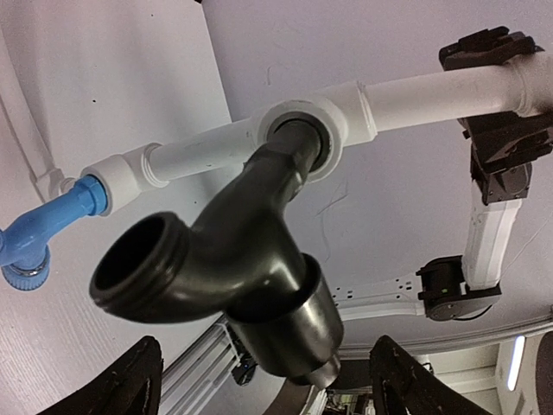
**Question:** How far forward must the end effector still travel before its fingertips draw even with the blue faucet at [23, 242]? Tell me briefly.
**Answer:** Something like 0.036 m.

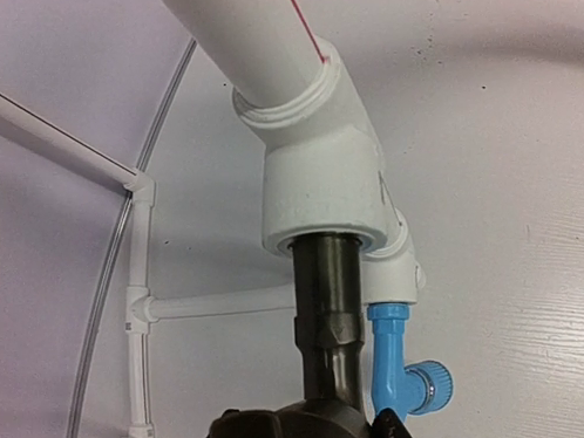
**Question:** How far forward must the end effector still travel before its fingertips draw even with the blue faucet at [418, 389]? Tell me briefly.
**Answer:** Something like 0.104 m.

